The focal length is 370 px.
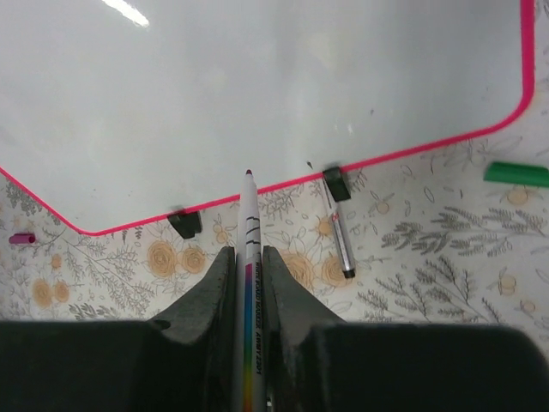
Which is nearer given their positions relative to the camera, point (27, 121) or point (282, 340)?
point (282, 340)

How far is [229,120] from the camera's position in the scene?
10.38 inches

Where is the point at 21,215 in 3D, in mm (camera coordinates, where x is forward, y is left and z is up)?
(479, 343, -13)

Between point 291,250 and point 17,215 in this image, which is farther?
point 17,215

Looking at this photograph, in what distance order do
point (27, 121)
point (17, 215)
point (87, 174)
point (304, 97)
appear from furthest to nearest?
point (17, 215), point (87, 174), point (27, 121), point (304, 97)

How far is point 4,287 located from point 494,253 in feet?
1.96

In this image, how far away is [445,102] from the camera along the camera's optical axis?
0.24 meters

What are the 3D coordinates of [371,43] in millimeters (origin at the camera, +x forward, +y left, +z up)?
(214, -54, 92)

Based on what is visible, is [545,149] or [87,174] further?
[87,174]

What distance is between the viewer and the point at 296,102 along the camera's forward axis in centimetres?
24.7

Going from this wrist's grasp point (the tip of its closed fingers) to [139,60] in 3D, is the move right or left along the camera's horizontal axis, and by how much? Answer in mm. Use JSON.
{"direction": "left", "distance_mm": 78}

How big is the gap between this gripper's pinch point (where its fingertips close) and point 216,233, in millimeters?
217

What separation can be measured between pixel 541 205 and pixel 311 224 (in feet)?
0.53

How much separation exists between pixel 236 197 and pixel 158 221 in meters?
0.11

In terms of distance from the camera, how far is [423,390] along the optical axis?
30 millimetres

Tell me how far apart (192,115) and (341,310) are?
19.9cm

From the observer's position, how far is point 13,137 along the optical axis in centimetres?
29.9

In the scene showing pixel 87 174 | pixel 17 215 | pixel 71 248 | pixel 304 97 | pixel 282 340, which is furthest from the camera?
pixel 17 215

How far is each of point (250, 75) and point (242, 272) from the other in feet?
0.51

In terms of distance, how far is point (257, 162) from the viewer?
29.1 centimetres

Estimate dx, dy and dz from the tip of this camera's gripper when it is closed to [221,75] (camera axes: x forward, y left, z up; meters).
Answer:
(0.090, 0.024, 0.104)

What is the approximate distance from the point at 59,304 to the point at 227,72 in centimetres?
39.4

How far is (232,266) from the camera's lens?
0.390 ft

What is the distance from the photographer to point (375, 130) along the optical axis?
257 millimetres

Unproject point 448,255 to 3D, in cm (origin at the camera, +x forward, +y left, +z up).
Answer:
(28.3, -12.9, -3.7)

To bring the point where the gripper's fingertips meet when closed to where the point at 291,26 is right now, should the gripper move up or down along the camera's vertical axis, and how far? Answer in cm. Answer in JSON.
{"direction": "up", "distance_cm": 12.2}

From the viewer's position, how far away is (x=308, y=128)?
0.859 feet
